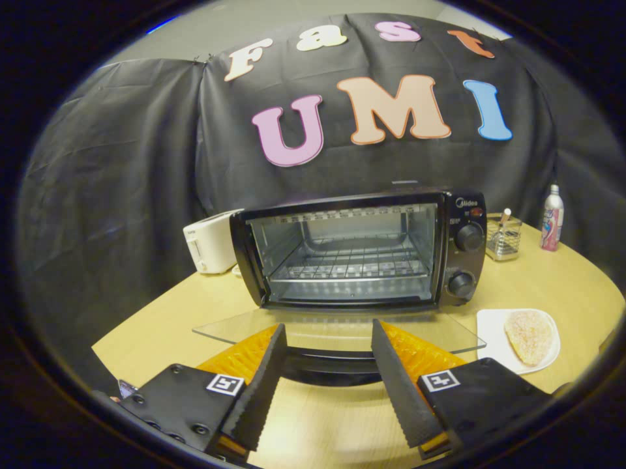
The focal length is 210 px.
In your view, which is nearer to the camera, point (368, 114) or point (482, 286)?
point (482, 286)

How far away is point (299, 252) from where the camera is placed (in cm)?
45.6

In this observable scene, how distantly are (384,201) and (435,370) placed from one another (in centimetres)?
20.8

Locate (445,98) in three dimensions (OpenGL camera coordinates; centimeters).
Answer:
(44.2, 56.7, -48.7)

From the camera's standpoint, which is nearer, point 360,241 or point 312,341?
point 312,341

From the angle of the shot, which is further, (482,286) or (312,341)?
(482,286)

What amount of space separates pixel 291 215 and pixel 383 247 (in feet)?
0.877

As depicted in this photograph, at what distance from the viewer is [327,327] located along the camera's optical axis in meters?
0.289

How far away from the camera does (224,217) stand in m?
0.579

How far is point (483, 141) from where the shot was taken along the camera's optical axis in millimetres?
497

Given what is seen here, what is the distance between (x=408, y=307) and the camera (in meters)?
0.263

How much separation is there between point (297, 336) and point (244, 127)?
88.9 cm

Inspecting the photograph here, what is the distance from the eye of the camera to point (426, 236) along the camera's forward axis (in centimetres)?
27.3

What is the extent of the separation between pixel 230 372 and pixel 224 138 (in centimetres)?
99.7

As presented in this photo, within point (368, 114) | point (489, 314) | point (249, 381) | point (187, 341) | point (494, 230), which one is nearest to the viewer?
point (249, 381)

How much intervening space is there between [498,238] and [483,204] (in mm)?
270

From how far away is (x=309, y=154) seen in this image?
2.391ft

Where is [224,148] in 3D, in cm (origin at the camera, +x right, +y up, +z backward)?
(-40.2, 44.2, -82.5)

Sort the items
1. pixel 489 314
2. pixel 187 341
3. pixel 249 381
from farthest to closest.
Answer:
1. pixel 187 341
2. pixel 489 314
3. pixel 249 381

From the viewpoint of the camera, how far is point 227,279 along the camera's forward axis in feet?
1.704

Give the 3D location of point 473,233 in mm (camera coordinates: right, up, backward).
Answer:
(185, 4, -198)

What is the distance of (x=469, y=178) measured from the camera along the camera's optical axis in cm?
57.0

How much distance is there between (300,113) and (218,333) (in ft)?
2.669
